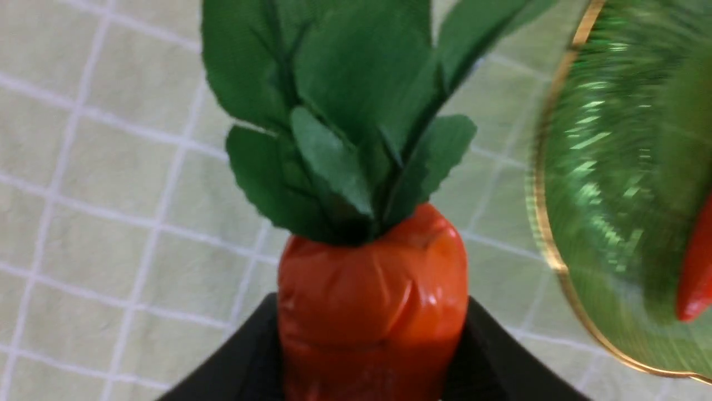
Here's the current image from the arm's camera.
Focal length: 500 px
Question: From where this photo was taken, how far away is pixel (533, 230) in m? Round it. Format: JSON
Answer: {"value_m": 0.25}

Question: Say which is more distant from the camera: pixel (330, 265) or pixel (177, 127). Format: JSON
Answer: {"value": "pixel (177, 127)"}

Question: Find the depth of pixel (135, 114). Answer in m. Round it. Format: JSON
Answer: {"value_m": 0.22}

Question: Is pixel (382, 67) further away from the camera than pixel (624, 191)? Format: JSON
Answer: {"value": false}

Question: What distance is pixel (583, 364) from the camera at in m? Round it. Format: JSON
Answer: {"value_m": 0.27}

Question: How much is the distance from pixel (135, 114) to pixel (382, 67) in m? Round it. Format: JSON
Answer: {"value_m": 0.17}

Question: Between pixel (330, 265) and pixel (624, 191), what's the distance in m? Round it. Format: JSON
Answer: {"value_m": 0.20}

